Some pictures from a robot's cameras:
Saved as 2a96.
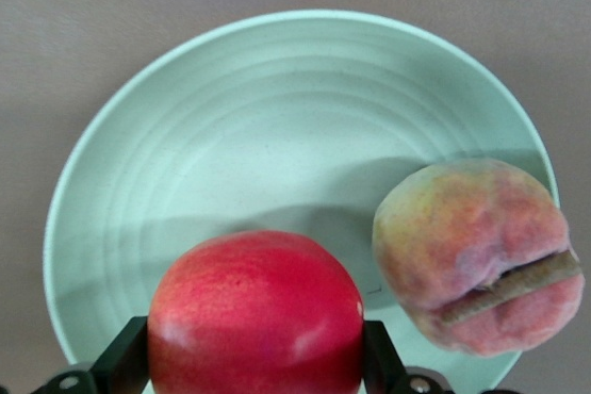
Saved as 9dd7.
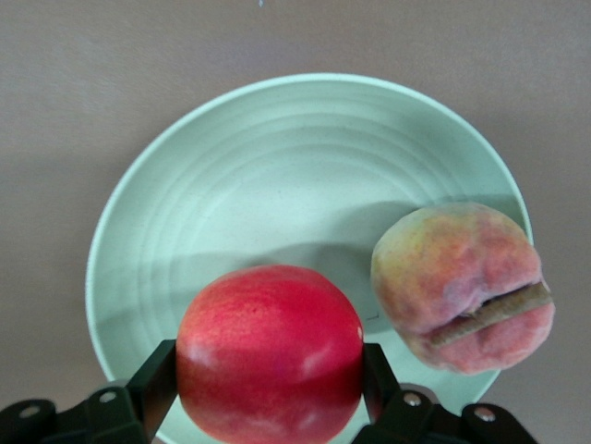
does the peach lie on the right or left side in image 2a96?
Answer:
right
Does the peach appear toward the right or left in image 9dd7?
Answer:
right
